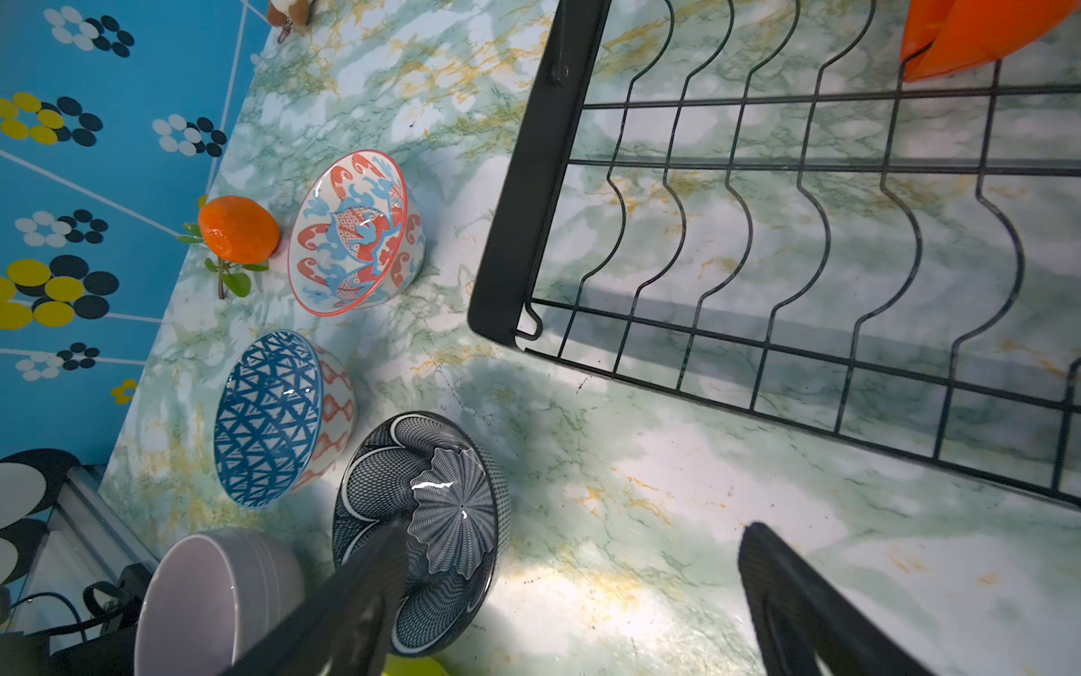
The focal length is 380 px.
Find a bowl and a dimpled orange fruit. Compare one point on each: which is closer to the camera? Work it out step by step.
Bowl: at (287, 409), depth ≈ 30.5 cm
Dimpled orange fruit: at (238, 226), depth ≈ 36.6 cm
Comparison: 30.5 < 36.6
Answer: bowl
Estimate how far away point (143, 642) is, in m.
0.276
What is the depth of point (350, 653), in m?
0.076
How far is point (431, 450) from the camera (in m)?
0.250
